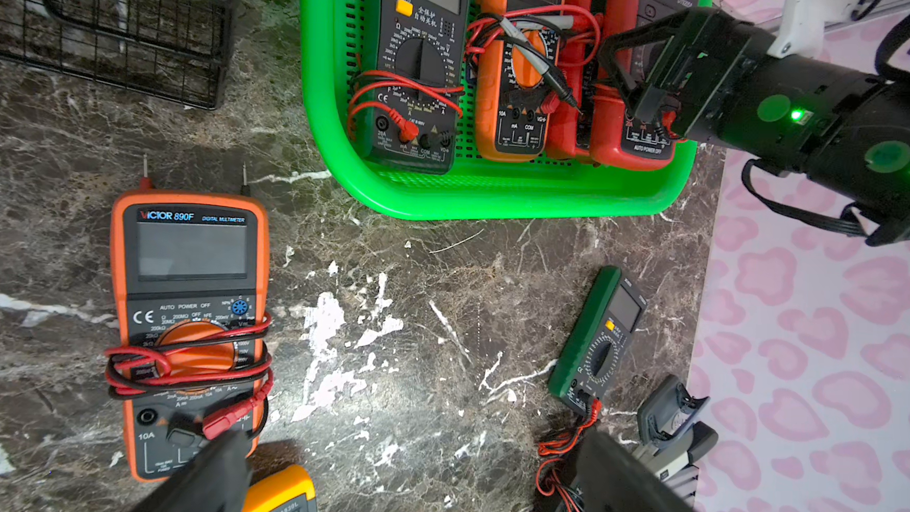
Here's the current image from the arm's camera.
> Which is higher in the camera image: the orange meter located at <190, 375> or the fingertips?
The orange meter located at <190, 375> is higher in the camera image.
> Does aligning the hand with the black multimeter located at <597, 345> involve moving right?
Yes
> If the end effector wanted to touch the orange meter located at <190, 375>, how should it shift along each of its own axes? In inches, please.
Go 5.1 in left, 2.5 in down and 3.5 in forward.
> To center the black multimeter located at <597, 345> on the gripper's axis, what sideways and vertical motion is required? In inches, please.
You'd move 8.7 in right and 7.8 in down.
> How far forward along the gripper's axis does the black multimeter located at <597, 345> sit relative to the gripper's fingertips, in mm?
Close to 268 mm.
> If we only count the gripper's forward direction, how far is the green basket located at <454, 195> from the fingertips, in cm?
15.3 cm or so.
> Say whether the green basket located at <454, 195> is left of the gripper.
No
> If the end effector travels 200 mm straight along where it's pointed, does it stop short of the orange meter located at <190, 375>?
No
